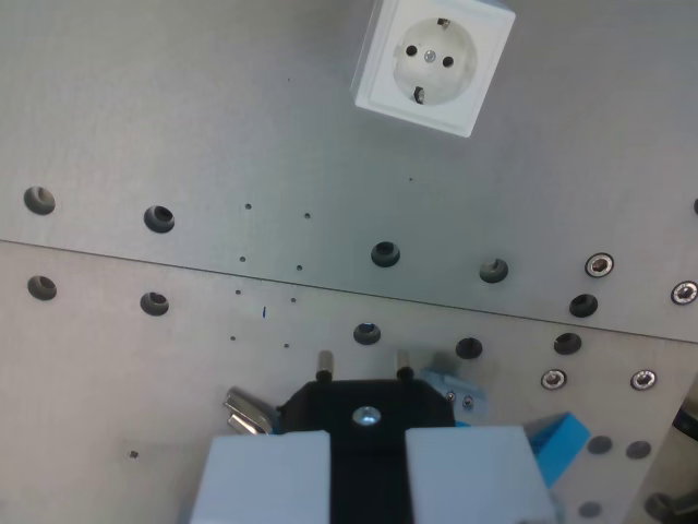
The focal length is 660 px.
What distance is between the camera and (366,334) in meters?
0.443

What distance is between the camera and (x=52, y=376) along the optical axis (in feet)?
1.515

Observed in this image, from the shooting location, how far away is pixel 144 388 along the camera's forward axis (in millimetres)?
466

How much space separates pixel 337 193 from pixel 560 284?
0.155 m

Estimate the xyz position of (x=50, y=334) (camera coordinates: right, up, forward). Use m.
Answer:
(-0.202, -0.045, 0.446)

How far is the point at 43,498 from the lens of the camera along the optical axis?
0.516 m

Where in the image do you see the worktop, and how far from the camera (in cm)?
[163,120], 37.6 cm

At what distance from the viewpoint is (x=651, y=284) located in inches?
16.75

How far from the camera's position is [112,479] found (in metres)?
0.507

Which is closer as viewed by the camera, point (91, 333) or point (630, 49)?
point (630, 49)

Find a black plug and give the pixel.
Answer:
(370, 405)

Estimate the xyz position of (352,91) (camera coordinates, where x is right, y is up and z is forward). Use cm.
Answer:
(0.0, 9.7, 36.5)

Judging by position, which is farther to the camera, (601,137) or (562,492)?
(562,492)

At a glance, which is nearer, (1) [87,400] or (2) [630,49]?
(2) [630,49]

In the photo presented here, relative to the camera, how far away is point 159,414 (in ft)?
1.564

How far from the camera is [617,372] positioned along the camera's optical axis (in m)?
0.458

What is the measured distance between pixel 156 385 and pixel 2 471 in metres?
0.151

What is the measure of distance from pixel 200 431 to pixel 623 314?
306mm

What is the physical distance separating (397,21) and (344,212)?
129mm
